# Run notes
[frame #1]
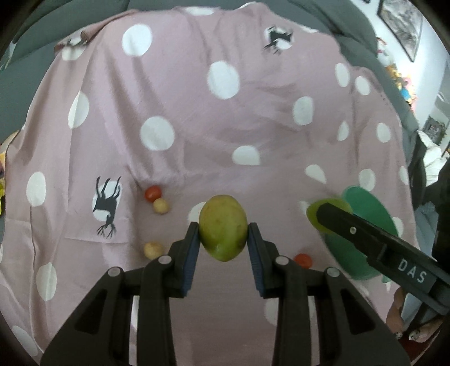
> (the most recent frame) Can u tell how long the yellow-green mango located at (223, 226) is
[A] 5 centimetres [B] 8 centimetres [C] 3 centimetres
[A] 5 centimetres
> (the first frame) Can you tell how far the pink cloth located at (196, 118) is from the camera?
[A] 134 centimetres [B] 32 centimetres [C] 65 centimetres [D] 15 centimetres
[B] 32 centimetres
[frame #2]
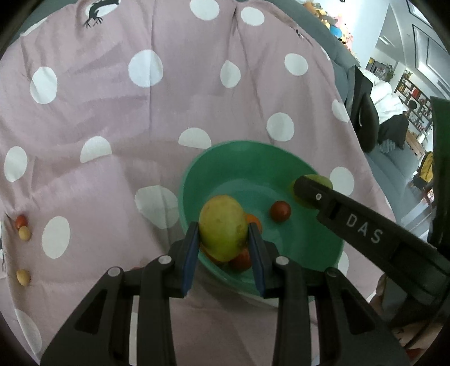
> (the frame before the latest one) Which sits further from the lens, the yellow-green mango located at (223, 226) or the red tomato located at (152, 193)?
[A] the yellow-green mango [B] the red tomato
[B] the red tomato
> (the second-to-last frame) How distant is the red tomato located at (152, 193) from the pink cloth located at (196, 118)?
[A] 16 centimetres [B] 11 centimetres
[A] 16 centimetres
